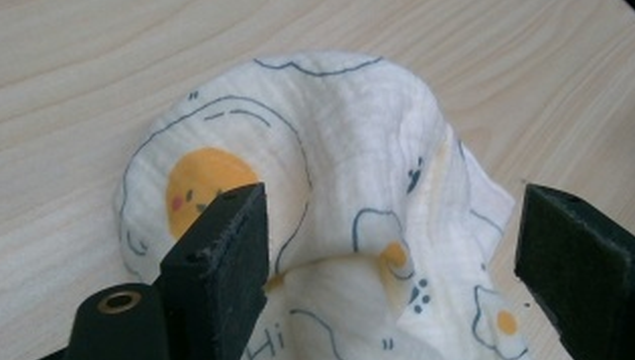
[request] How far away from the viewer does the surface at 595,308 sit? No need to be exact. Spell it out.
[reply] Seventy-one millimetres.
[request] How much distance separates the camera from the surface at 120,152? No need to be exact. Spell it out.
[reply] One hundred seventy-four millimetres.
[request] Camera distance of the surface at 83,211? No need to be exact. Spell it out.
[reply] One hundred sixty-one millimetres.
[request] In the actual world, the surface at 595,308 is how far from the surface at 120,152? No need to be exact. Spell it out.
[reply] One hundred sixty-three millimetres.
[request] Based on this photo, what's the distance between the surface at 415,158 and the surface at 39,239? No need to be exact. Spell it out.
[reply] One hundred thirty millimetres.
[request] Tell me how far into the scene the surface at 415,158 sits, measured from the camera. No need to be exact. Spell it out.
[reply] One hundred fifty-four millimetres.
